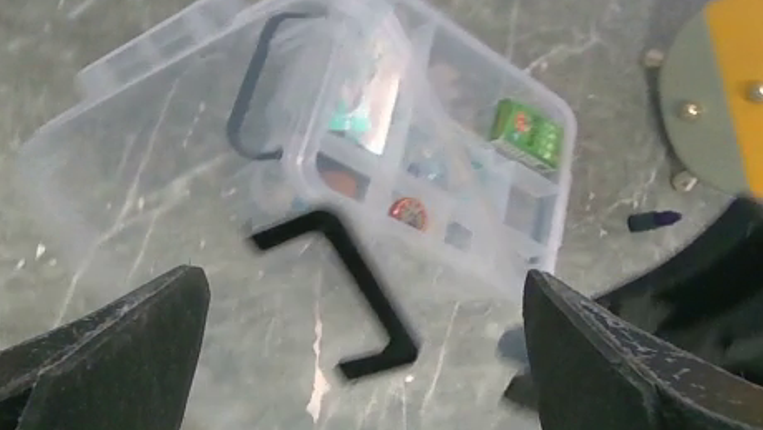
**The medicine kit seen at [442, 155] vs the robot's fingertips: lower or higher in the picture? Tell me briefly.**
The medicine kit seen at [442, 155] is higher in the picture.

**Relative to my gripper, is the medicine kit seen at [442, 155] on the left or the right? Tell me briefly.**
The medicine kit seen at [442, 155] is positioned to the gripper's right.

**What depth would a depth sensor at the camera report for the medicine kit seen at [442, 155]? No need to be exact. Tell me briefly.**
Along the camera's viewing axis, the medicine kit seen at [442, 155] is 43 centimeters out.

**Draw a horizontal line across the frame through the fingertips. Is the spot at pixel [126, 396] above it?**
No.

